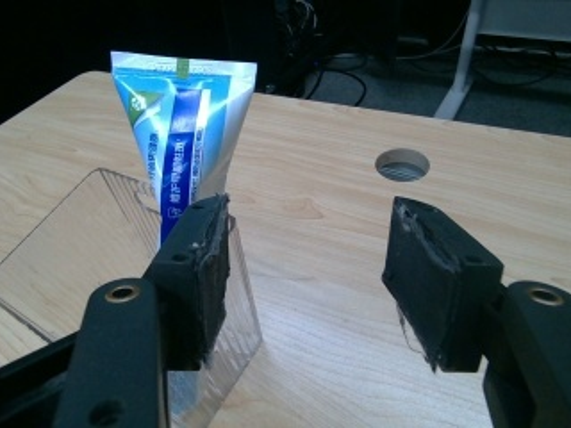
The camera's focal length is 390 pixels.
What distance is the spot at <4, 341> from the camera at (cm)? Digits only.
29.1
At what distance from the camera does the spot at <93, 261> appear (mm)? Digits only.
246
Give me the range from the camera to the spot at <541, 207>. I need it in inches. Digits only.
12.4
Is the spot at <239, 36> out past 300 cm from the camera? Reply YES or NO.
NO
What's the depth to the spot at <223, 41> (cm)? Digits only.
145.6
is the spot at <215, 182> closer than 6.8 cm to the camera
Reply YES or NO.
NO
